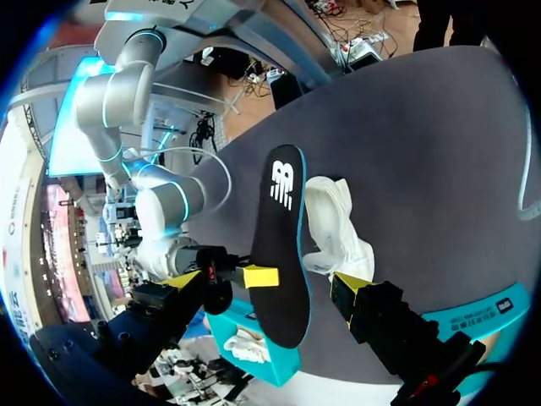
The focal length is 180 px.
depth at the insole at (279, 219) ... 7.9 in
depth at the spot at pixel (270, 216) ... 8.2 in
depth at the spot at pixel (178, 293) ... 2.9 in
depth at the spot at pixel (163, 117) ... 88.5 in
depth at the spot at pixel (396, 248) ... 12.5 in
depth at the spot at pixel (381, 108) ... 12.3 in
